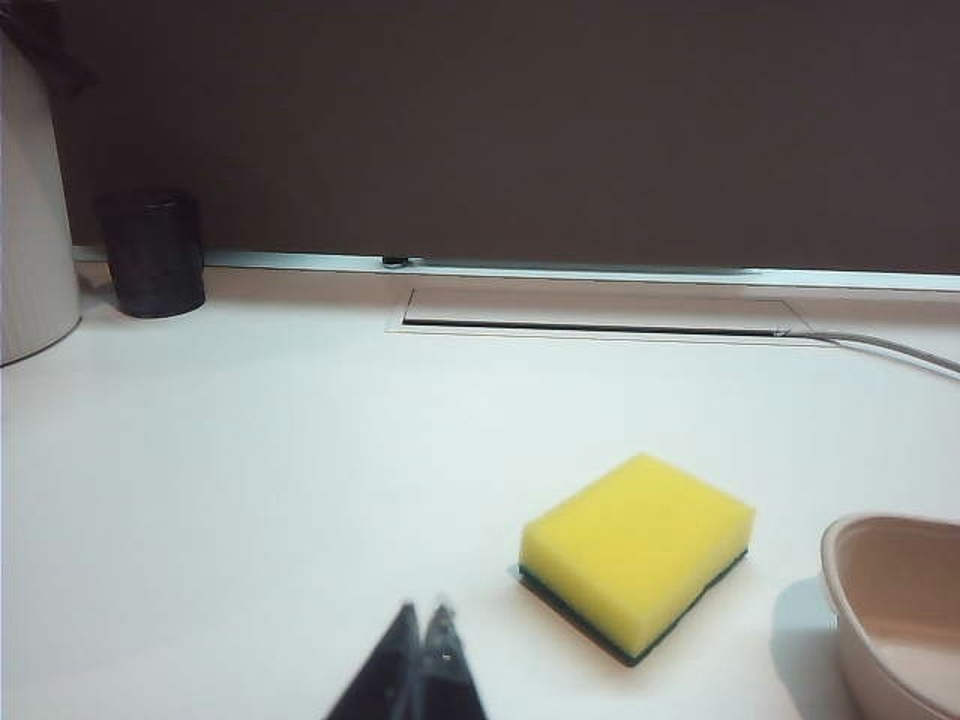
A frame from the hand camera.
If a waterline drawn on the image rose steadily from its bottom edge, which of the dark cup or the cleaning sponge would it reach last?
Options: the dark cup | the cleaning sponge
Answer: the dark cup
Would the cleaning sponge need a longer hook than the dark cup to pull it in to the camera?
Options: yes | no
Answer: no
Which horizontal direction in the camera image points from the cleaning sponge toward the dark cup: left or right?
Options: left | right
Answer: left
If the dark cup tows the cleaning sponge behind it, which way is the pair heading in the image, left or right?
Options: left | right
Answer: left
Compared with the dark cup, does the cleaning sponge have more room between it and the photo's top edge?
Options: no | yes
Answer: yes
